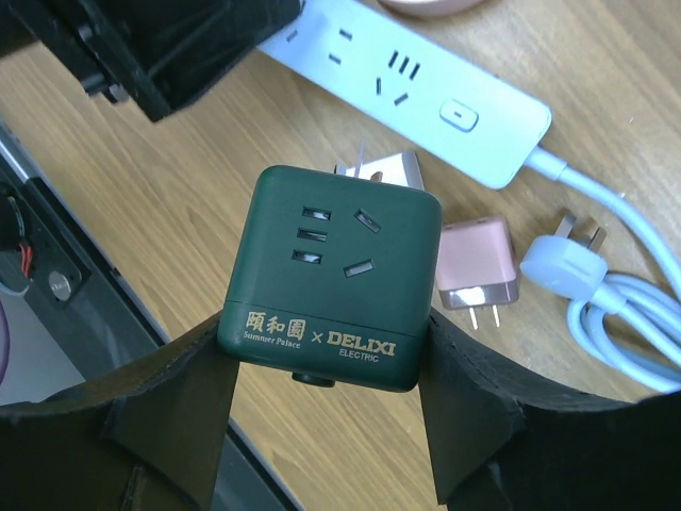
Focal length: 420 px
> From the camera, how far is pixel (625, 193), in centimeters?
That's 20.6 centimeters.
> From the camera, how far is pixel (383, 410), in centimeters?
That's 30.4 centimeters.
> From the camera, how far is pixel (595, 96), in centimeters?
That's 20.0 centimeters.
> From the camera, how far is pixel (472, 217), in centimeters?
That's 23.9 centimeters.
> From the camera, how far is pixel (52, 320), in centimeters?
That's 43.7 centimeters.
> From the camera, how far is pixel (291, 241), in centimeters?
That's 11.3 centimeters.
